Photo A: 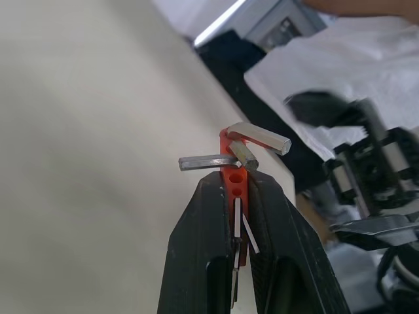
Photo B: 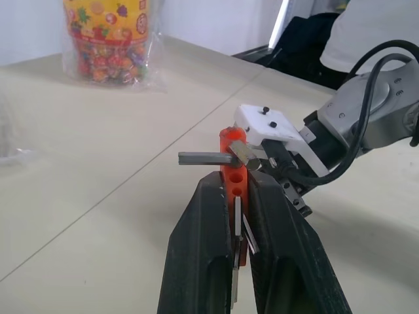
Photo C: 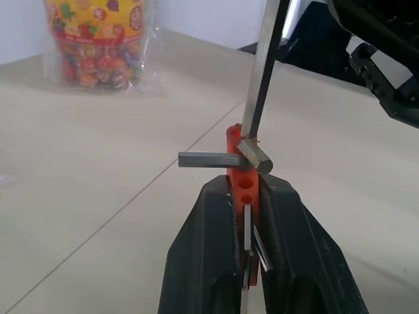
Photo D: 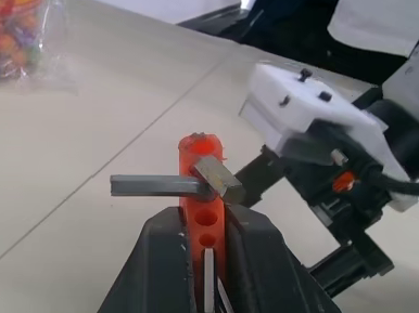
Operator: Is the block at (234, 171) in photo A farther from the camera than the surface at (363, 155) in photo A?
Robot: No
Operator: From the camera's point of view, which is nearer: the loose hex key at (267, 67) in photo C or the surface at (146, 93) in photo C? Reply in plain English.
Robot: The loose hex key at (267, 67) in photo C is the nearer one.
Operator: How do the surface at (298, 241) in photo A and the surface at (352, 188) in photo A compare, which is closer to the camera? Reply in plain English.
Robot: That would be the surface at (298, 241) in photo A.
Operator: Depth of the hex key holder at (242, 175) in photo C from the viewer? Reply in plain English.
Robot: It's roughly 8.5 cm from the lens.
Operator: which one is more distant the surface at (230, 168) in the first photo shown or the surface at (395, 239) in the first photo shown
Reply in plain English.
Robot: The surface at (395, 239) in the first photo shown lies farther out.
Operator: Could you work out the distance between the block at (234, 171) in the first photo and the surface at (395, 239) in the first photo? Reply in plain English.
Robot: approx 10.3 cm
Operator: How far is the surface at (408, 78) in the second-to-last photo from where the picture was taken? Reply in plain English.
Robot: 9.8 cm from the camera.
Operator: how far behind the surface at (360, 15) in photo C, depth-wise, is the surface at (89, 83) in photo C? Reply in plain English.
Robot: By about 38.3 cm.
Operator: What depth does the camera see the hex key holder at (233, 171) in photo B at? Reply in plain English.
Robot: The hex key holder at (233, 171) in photo B sits about 8.6 cm away.
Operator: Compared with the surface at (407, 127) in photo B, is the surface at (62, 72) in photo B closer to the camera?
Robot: No
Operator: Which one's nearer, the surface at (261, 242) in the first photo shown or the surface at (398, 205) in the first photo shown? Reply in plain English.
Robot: The surface at (261, 242) in the first photo shown is nearer.
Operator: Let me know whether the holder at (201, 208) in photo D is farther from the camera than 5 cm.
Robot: Yes
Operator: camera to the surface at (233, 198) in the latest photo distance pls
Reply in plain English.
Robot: It's roughly 8.6 cm from the lens.
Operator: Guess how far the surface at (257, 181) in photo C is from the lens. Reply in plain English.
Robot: Depth: 8.5 cm.
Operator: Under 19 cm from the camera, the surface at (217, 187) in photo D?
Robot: Yes
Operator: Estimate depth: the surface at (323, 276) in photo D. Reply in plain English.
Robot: The depth is 21.8 cm.
